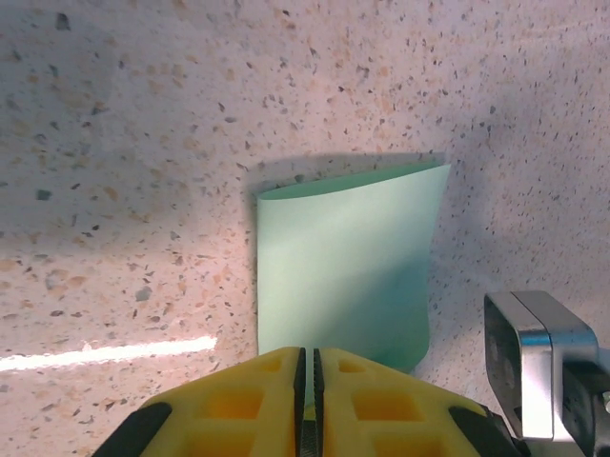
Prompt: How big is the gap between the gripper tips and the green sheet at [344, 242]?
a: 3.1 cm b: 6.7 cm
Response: b

